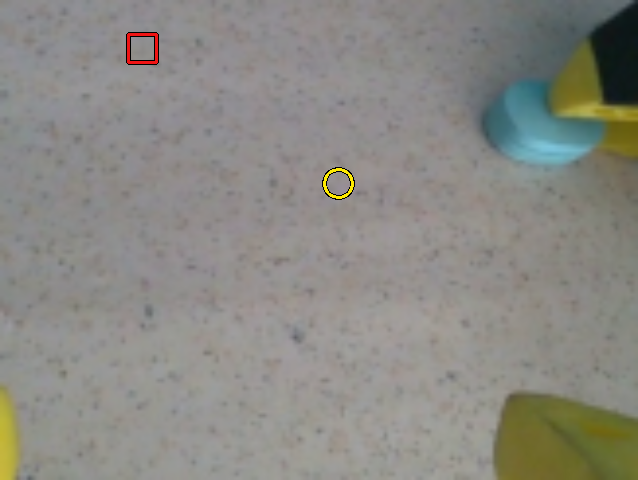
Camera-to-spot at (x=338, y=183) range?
Around 32.6 cm

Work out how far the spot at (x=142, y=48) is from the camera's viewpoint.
Around 31.7 cm

